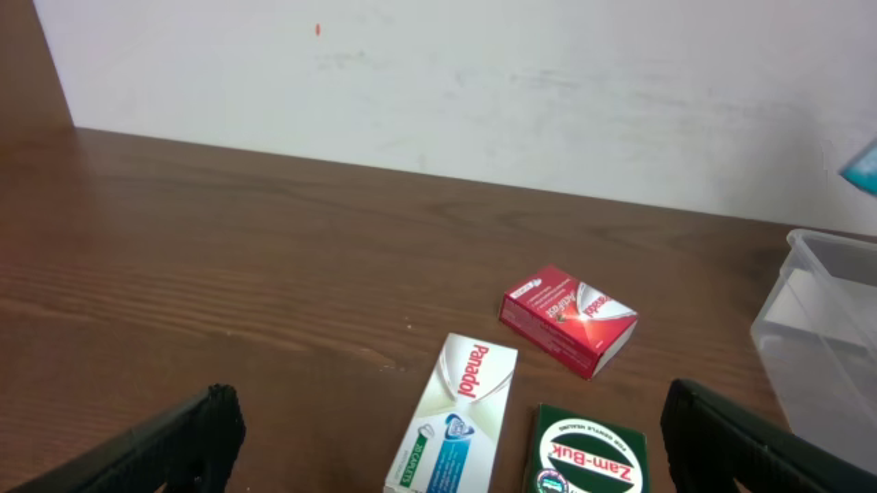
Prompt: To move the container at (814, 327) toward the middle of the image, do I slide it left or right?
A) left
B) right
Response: A)

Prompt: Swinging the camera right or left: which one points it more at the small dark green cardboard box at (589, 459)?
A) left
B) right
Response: B)

